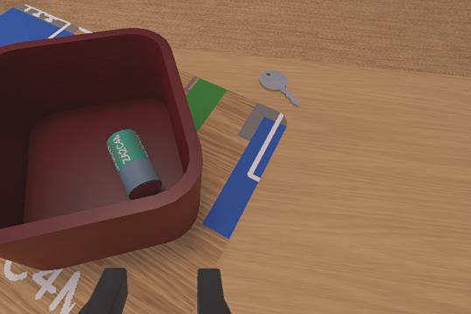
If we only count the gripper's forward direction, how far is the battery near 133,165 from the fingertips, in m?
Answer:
Roughly 0.108m ahead of the tips.
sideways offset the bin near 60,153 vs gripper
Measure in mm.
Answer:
Roughly 101mm left for the bin near 60,153.
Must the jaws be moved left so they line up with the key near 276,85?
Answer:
no
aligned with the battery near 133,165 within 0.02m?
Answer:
no
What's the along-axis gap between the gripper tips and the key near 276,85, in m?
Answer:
It's 0.203m.
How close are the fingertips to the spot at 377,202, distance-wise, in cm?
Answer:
About 19.8cm straight-line.
